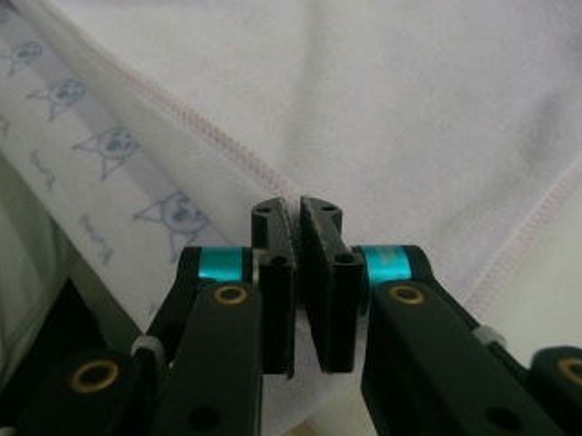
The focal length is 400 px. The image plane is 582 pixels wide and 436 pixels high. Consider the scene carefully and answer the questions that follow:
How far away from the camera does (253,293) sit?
6.9 cm

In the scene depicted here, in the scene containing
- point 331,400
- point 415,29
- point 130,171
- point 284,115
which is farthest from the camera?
point 415,29

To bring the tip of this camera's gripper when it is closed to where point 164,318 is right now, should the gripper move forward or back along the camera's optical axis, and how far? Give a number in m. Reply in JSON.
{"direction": "back", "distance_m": 0.042}

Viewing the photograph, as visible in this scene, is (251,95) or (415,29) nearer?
(251,95)

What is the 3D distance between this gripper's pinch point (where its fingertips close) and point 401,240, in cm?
4.2

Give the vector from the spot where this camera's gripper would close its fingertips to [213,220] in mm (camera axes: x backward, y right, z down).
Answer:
(-14, -23, -8)

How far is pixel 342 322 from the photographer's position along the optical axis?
7.8 centimetres

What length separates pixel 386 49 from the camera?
19.5cm

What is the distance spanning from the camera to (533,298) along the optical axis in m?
0.122

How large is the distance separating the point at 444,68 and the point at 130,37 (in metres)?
0.159

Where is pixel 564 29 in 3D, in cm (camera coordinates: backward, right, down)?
(-20.1, 12.9, -9.0)

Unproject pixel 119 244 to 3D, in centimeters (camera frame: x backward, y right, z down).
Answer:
(-13.4, -6.1, 0.9)

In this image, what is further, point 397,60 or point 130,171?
point 397,60

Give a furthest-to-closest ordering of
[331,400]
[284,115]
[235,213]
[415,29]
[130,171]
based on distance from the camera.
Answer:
[415,29]
[284,115]
[130,171]
[235,213]
[331,400]

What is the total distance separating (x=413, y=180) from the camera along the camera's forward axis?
0.154 m

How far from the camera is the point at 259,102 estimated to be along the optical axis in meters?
0.177

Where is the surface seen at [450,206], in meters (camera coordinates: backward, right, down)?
(-0.143, 0.055, -0.004)

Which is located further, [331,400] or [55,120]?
[55,120]

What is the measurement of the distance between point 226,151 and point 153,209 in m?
0.033

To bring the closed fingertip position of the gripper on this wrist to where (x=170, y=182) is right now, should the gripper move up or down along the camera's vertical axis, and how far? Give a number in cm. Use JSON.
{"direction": "up", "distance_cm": 2.2}

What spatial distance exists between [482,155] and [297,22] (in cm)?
11.4

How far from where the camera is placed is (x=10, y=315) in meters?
0.277

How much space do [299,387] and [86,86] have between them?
0.164 meters

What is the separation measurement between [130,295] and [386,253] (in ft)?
0.278

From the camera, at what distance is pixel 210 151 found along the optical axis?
0.133 metres

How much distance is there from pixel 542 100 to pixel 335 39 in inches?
3.75

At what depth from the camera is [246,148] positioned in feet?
0.480
